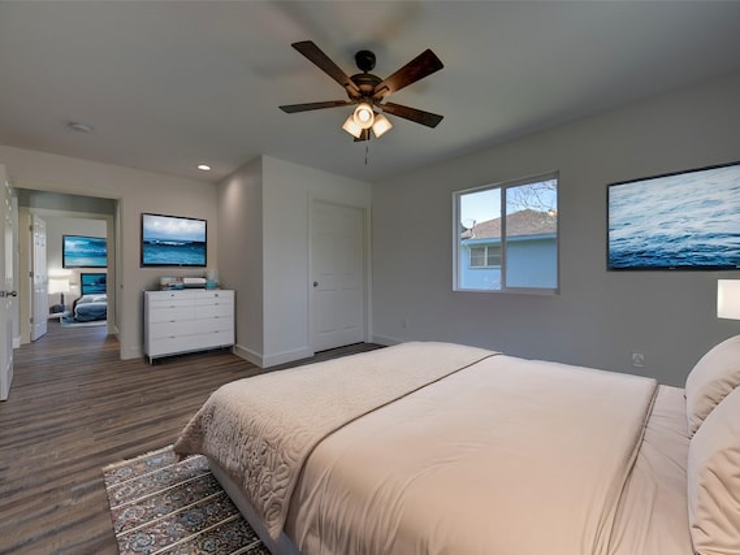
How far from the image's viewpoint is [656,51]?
6.27 ft

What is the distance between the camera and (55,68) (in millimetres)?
2244

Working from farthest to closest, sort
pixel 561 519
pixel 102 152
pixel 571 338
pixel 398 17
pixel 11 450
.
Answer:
pixel 102 152 > pixel 571 338 > pixel 11 450 > pixel 398 17 > pixel 561 519

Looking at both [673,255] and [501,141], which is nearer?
[673,255]

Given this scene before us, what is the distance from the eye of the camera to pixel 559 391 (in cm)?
138

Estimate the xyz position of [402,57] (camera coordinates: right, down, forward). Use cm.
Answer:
(22, -141, 204)

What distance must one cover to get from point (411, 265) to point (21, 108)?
3.98 m

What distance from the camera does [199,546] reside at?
133 cm

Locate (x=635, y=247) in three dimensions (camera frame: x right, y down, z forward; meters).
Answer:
(2.19, -0.25, 2.52)

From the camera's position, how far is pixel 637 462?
90cm

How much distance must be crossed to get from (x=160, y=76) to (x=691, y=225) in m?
4.00

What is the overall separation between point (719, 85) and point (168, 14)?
142 inches

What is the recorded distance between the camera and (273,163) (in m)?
3.85

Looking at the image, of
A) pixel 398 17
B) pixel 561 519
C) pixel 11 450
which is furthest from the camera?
pixel 11 450

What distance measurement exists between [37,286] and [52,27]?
18.6 feet

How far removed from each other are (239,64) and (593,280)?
3.25 metres

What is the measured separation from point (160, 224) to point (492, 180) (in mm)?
4316

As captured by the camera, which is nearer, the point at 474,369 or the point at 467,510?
the point at 467,510

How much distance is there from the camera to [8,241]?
3.03 metres

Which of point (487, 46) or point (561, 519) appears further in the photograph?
point (487, 46)

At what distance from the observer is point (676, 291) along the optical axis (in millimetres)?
2343

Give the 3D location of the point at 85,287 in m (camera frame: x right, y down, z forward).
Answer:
(-7.03, 0.26, 8.32)

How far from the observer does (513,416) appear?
115 cm
